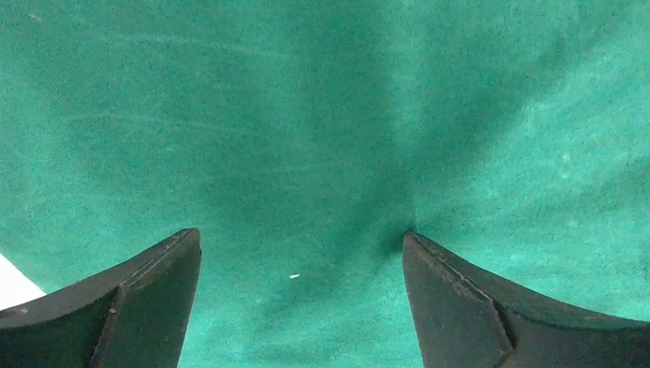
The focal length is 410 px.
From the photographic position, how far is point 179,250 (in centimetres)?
12.2

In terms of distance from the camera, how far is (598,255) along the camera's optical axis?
14.3 cm

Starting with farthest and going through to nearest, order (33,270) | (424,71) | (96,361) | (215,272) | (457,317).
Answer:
(33,270)
(215,272)
(424,71)
(457,317)
(96,361)

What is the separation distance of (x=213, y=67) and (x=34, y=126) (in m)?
0.082

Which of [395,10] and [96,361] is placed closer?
[96,361]

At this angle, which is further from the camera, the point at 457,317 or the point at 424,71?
the point at 424,71

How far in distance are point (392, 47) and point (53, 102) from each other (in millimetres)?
122

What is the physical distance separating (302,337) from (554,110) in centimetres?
14.6

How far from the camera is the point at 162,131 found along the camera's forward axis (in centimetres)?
14.3

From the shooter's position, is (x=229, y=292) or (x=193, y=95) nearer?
(x=193, y=95)

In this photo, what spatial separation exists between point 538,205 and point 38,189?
7.78 inches

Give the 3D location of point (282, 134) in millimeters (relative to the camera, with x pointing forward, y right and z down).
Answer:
(136, -14, -17)

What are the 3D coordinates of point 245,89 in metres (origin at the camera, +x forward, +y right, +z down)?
(0.129, -0.026, -0.030)

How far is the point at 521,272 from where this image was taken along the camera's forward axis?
0.153 metres

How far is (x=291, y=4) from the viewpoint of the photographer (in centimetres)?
11.2

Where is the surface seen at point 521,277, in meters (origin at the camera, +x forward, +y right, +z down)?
(0.154, 0.074, 0.035)

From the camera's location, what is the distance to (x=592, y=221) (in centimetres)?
13.6

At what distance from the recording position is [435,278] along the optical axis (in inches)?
4.45

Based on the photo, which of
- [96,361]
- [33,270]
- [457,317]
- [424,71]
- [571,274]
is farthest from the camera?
[33,270]

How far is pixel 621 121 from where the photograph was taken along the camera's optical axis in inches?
4.62

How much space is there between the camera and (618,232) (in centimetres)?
13.7

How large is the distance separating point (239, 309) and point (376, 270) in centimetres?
7.3

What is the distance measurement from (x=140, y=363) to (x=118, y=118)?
0.089 metres
